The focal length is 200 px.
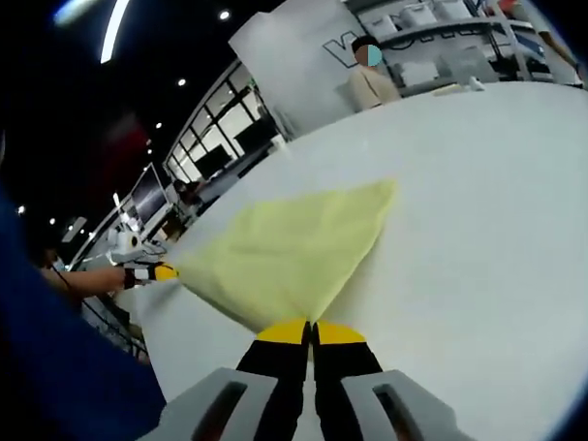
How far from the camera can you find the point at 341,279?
0.160m

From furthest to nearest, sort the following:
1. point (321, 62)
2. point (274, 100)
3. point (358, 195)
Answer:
point (274, 100)
point (321, 62)
point (358, 195)

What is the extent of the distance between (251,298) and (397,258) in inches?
5.74

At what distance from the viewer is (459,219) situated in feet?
0.465

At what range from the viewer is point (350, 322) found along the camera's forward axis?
0.133 meters

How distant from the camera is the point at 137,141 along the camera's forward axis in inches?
25.72

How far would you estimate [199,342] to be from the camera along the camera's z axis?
19.8 cm

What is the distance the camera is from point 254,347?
3.03 inches

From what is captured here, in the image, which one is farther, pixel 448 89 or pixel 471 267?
pixel 448 89

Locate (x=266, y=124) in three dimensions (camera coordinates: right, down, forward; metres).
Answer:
(-0.391, -1.357, 2.664)

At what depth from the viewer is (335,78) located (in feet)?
7.129

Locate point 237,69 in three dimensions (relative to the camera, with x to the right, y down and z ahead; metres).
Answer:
(-1.141, -2.999, 3.145)

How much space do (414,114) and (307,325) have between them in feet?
2.029

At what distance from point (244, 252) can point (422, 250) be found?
0.743 feet

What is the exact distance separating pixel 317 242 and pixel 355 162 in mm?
236

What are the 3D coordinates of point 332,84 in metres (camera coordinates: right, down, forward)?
(0.487, -1.787, 2.233)

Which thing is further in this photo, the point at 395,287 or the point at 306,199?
the point at 306,199

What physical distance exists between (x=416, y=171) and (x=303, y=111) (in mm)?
2734

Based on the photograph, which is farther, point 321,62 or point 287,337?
point 321,62

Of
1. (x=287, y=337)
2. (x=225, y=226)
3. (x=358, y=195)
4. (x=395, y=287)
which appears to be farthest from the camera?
(x=225, y=226)

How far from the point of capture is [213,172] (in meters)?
2.972

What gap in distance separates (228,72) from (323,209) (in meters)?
4.423

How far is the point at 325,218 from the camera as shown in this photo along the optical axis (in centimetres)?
24.7
